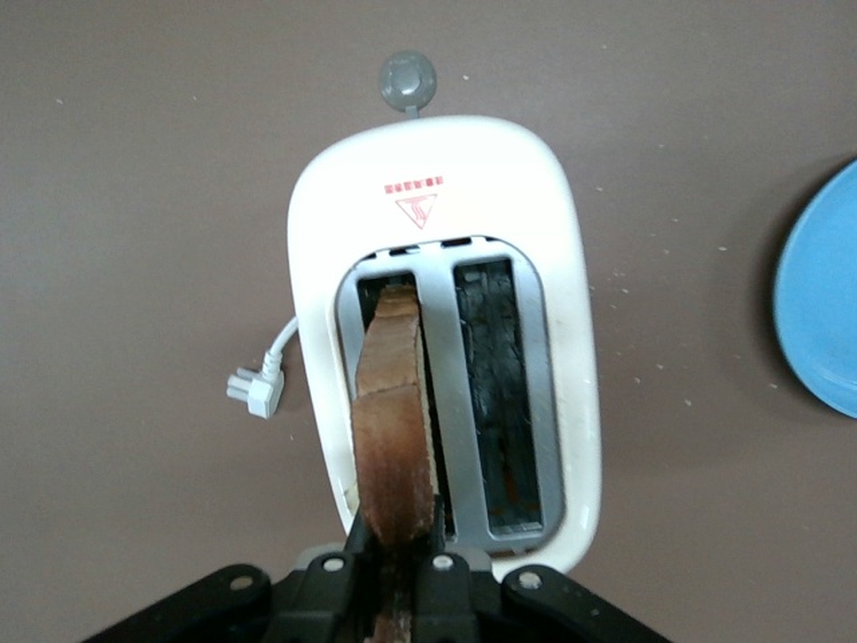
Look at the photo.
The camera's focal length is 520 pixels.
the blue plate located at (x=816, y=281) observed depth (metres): 0.358
